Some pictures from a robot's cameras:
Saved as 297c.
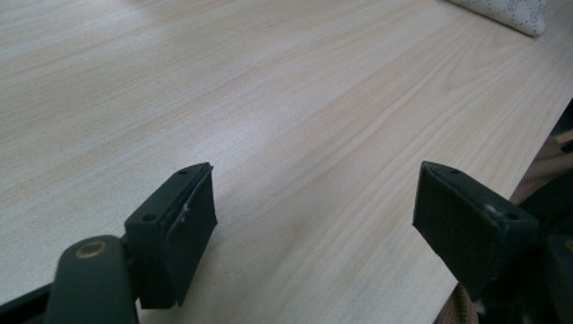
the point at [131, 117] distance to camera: 0.12 metres
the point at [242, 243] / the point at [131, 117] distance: 0.07 metres
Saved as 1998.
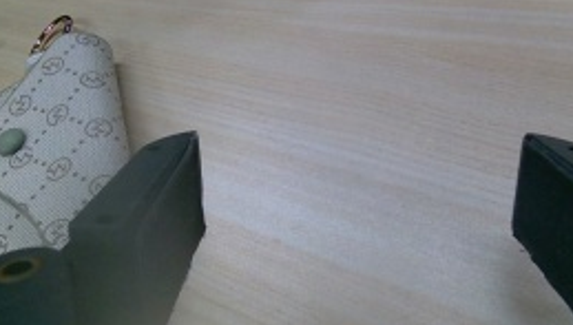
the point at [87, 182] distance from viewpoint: 0.16 metres
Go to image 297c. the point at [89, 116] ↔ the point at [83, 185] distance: 0.03 metres
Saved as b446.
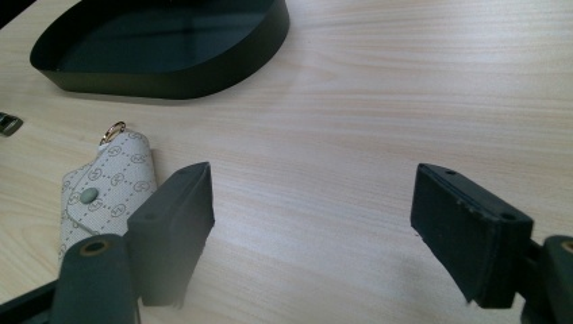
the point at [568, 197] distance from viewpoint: 0.13 metres
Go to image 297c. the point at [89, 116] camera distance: 0.12 metres
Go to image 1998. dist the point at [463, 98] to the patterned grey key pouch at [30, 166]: 0.14 metres
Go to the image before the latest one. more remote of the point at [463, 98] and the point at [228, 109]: the point at [228, 109]
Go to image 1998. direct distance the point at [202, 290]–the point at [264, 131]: 0.06 metres
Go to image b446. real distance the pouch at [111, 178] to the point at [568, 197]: 0.24 metres
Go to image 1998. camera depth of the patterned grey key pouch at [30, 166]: 0.17 metres
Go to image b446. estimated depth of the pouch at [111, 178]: 0.18 metres
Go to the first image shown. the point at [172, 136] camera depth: 0.13 metres
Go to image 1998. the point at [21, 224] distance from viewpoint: 0.16 metres
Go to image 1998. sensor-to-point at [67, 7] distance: 0.25 metres
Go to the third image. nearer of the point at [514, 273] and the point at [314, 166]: the point at [514, 273]
